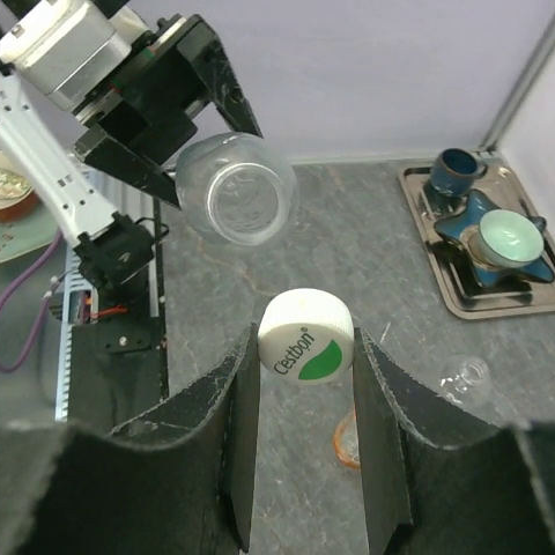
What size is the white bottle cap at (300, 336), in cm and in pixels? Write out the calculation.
Actual span ≈ 2.8 cm
Edge pixels: (258, 336), (353, 336)
Span in the image = 353 − 258 = 95 px
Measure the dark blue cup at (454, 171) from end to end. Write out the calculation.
Actual span ≈ 9.4 cm
Edge pixels: (436, 192), (471, 153)
Span in the image = √((471 − 436)² + (192 − 153)²) = 52 px
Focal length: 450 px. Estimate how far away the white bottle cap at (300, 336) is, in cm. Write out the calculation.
Distance = focal length × actual span ÷ span in the image = 450 × 2.8 ÷ 95 = 13.3 cm
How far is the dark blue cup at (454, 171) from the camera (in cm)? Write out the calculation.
Distance = focal length × actual span ÷ span in the image = 450 × 9.4 ÷ 52 = 81.3 cm
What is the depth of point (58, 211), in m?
0.511
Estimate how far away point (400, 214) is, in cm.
82.8
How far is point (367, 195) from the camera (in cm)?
84.3
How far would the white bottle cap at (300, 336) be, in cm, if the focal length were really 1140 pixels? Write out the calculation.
Distance = focal length × actual span ÷ span in the image = 1140 × 2.8 ÷ 95 = 33.6 cm
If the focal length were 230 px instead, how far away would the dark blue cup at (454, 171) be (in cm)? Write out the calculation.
Distance = focal length × actual span ÷ span in the image = 230 × 9.4 ÷ 52 = 41.6 cm
